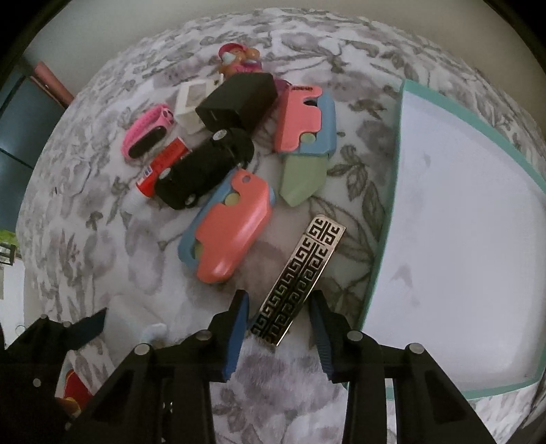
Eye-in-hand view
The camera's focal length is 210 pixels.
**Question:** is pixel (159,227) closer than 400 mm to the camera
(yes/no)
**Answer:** yes

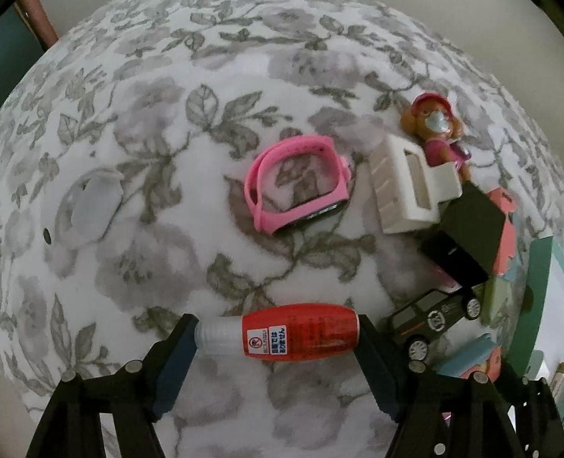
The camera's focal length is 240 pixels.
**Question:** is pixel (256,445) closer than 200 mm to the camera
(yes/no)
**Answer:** yes

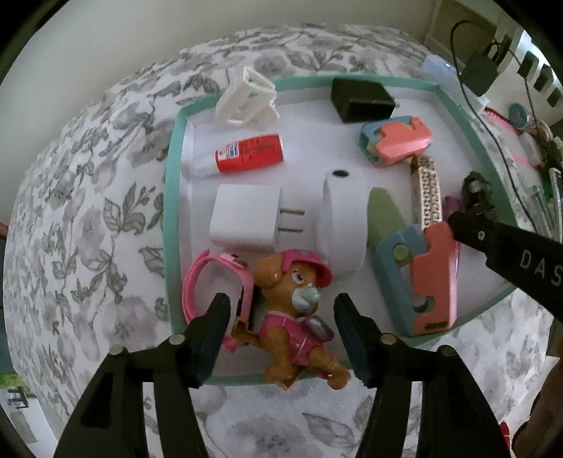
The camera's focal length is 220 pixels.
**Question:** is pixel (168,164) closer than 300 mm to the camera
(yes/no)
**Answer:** yes

